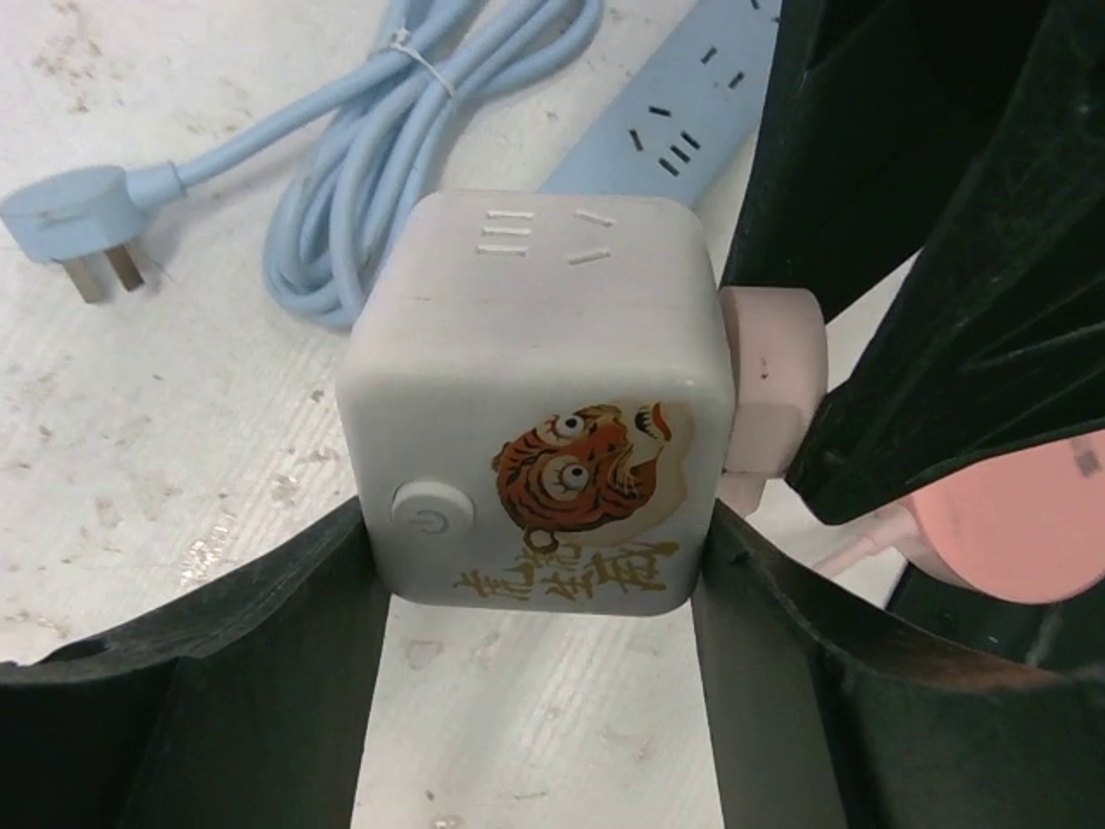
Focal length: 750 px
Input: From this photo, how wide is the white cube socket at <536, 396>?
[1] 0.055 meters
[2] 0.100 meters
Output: 1
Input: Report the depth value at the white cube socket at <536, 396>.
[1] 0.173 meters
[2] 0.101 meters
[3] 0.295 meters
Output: 2
